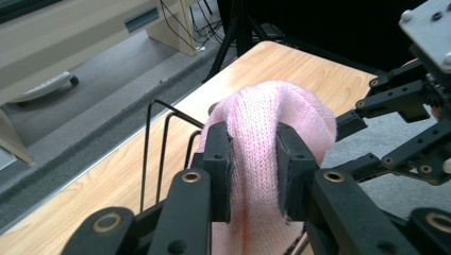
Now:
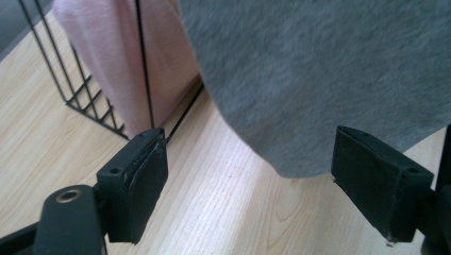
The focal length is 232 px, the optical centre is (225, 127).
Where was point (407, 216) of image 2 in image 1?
on the gripper
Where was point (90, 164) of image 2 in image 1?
out of view
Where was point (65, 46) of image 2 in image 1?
[155, 164]
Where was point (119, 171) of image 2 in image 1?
on the gripper
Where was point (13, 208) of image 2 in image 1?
out of view
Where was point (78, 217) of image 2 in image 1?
on the gripper
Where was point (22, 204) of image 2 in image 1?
out of view
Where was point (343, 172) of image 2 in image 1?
on the gripper
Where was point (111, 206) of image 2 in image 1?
on the gripper
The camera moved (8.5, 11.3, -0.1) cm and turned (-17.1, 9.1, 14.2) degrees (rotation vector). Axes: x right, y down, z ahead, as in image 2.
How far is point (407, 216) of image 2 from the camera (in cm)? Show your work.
Match in image 1: it moves with the camera, so can't triangulate
Depth by eye ~ 6.5 cm
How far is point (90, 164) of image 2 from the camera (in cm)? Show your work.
Match in image 1: out of view, so can't triangulate
Depth by eye ~ 28.0 cm
